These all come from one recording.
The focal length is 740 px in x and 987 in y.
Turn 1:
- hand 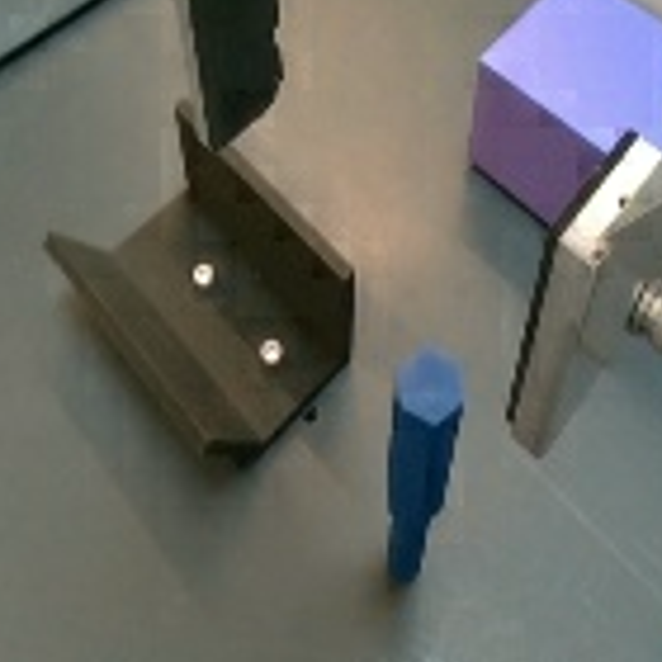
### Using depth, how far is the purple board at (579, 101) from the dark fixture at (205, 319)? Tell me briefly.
Just about 199 mm.

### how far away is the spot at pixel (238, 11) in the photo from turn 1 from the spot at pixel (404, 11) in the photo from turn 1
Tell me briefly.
Just about 344 mm.

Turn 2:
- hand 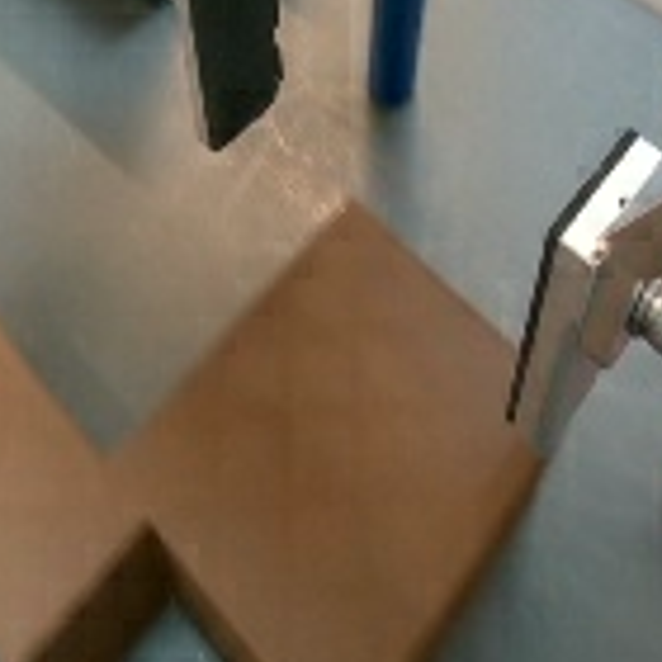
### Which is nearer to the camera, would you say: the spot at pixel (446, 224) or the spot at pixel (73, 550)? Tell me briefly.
The spot at pixel (73, 550), I think.

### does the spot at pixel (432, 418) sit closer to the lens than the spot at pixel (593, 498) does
yes

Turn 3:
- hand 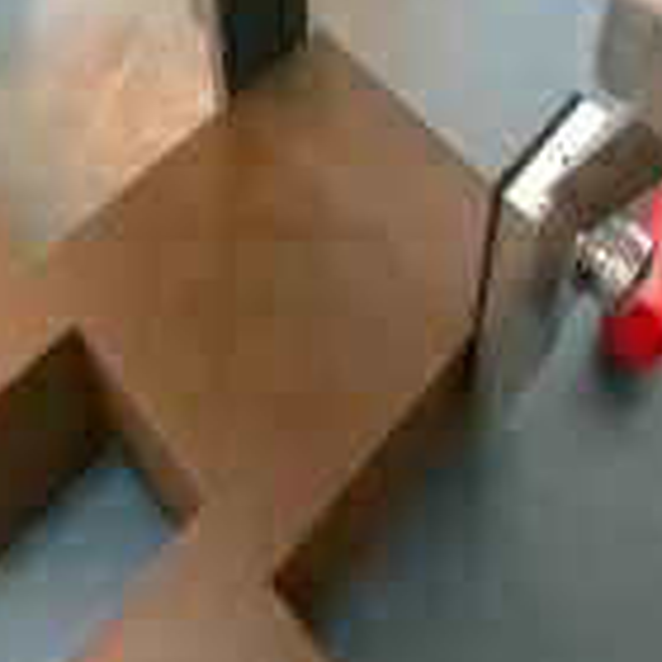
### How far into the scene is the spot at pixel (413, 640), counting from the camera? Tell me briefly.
Roughly 135 mm from the viewpoint.

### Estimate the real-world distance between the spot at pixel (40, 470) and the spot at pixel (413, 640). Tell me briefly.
Estimated: 75 mm.

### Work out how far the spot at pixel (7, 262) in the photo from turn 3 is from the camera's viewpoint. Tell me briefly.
Close to 137 mm.

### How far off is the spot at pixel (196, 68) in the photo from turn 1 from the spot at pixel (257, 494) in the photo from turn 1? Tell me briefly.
Somewhere around 191 mm.

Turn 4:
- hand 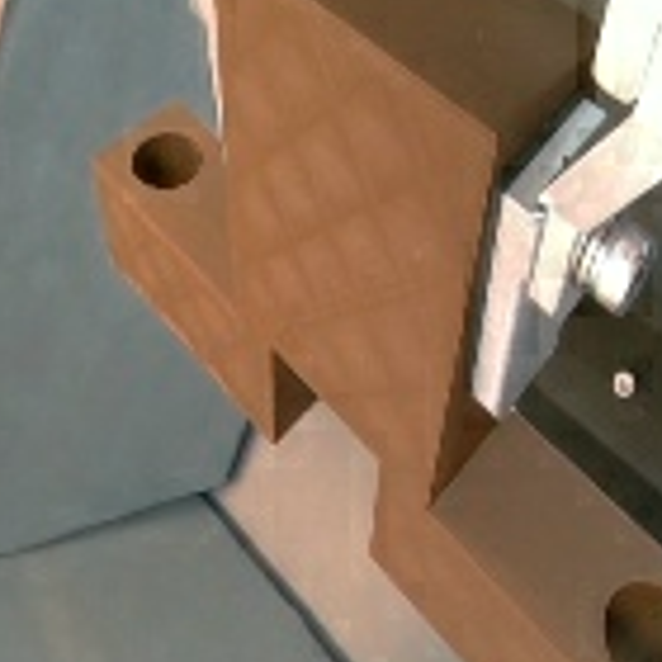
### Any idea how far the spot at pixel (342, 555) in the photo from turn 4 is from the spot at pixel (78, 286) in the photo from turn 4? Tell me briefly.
About 208 mm, straight-line.

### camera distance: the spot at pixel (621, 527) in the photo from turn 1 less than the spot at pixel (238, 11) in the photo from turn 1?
no

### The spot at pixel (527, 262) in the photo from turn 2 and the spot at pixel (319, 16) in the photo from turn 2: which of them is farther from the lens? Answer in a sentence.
The spot at pixel (319, 16) in the photo from turn 2 is the more distant one.

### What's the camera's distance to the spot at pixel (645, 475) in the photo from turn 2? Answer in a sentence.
That's 173 mm.

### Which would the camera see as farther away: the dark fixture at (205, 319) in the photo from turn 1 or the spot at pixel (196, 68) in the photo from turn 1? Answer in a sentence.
The dark fixture at (205, 319) in the photo from turn 1 sits farther back.

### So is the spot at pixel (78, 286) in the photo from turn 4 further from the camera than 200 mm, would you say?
yes

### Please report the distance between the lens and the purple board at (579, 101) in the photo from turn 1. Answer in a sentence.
That's 363 mm.

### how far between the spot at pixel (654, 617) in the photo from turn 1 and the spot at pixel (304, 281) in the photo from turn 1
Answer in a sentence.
I'd say 188 mm.

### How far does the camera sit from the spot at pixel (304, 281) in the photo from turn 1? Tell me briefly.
Depth: 348 mm.

